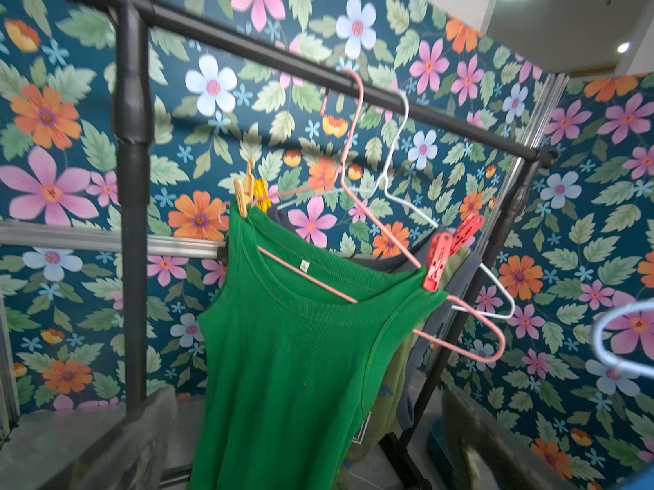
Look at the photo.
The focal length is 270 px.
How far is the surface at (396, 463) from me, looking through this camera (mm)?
The surface at (396, 463) sits about 657 millimetres away.
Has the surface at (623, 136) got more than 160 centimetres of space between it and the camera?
no
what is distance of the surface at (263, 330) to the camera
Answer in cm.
37.9 centimetres from the camera.
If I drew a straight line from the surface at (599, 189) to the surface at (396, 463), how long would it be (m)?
Somewhere around 0.784 metres.
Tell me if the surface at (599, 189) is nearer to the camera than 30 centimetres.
no
